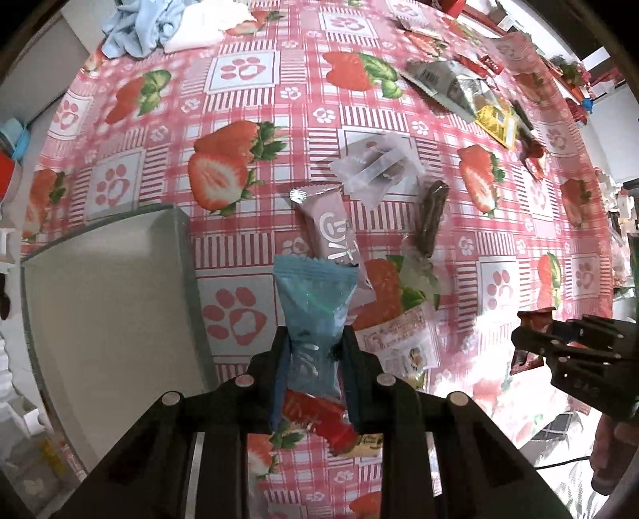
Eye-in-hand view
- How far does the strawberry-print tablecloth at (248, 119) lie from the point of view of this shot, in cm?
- about 17.6 centimetres
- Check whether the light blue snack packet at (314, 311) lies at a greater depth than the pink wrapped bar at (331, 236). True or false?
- false
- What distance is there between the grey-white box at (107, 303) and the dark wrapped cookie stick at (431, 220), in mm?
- about 276 millimetres
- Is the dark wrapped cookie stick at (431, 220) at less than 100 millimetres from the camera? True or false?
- false
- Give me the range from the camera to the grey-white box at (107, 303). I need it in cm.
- about 14.9 centimetres
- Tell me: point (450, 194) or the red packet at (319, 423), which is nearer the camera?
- the red packet at (319, 423)
